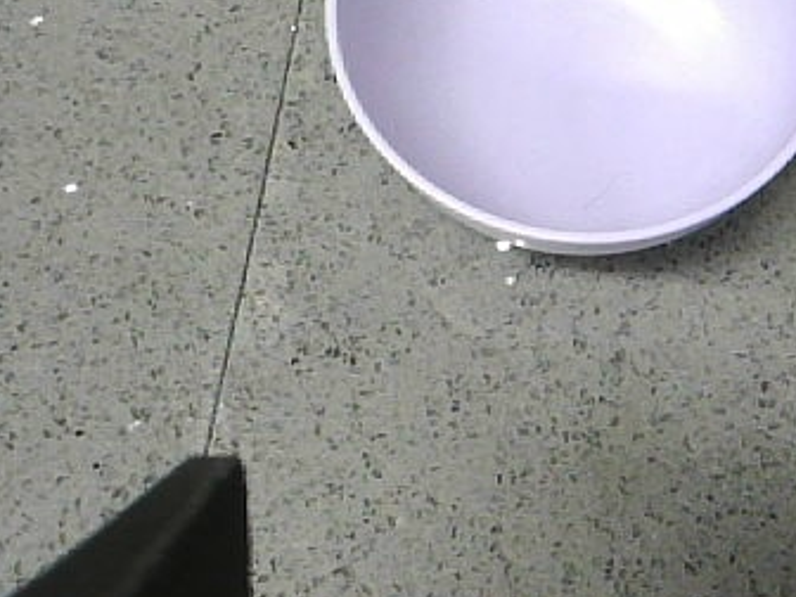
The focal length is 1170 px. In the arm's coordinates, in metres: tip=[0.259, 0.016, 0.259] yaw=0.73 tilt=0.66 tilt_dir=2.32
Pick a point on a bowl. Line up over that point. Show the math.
Bowl: pixel (583, 20)
Spot straight below the gripper: (542, 580)
Error right in the image ≈ 0.010 m
Error up in the image ≈ 0.163 m
Image right, in the arm's axes = (cos(yaw), sin(yaw)) = (cos(0.73), sin(0.73)) = (0.745, 0.667)
Image up, in the arm's axes = (-sin(yaw), cos(yaw)) = (-0.667, 0.745)
Move = error right × image right + error up × image up = 0.010 × (0.745, 0.667) + 0.163 × (-0.667, 0.745) = (-0.101, 0.128) m
Goal = tip + move = (0.259, 0.016) + (-0.101, 0.128) = (0.158, 0.144) m
Length of the move = √((-0.101)² + 0.128²) = 0.163 m
Lined up to begin with (within 0.02 m)? 0.163 ≥ 0.02, so no
